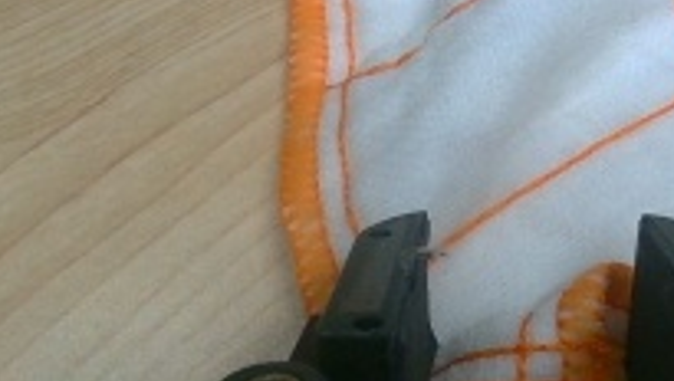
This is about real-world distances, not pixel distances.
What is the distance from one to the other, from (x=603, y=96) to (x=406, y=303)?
0.060 metres

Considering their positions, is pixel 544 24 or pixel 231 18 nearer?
pixel 544 24

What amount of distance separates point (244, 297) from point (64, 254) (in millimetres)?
32

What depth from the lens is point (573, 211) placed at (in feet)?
0.337

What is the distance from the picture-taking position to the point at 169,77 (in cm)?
14.6

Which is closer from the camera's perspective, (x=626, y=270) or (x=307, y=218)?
(x=626, y=270)

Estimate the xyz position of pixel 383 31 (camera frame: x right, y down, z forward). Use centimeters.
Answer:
(0.9, -2.9, 13.6)

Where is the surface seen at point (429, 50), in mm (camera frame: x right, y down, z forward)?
(17, -25, 129)

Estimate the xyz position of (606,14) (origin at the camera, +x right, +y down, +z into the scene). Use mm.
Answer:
(50, -33, 130)

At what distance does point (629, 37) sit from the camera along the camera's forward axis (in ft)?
0.410

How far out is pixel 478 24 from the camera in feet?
0.425

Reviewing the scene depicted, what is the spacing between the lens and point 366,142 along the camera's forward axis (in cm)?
11.7

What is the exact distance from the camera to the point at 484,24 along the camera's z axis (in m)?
0.129

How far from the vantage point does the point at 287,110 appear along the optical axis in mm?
136

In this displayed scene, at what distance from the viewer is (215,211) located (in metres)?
0.129

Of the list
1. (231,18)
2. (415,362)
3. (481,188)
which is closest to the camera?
(415,362)

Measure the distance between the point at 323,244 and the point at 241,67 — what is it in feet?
0.158

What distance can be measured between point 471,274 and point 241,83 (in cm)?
6.6

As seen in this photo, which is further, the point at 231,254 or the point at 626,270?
the point at 231,254

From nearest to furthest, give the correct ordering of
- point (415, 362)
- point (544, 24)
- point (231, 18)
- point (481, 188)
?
1. point (415, 362)
2. point (481, 188)
3. point (544, 24)
4. point (231, 18)

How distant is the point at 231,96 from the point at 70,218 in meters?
0.035

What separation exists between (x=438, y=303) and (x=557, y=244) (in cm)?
1.9

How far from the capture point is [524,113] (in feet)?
0.382
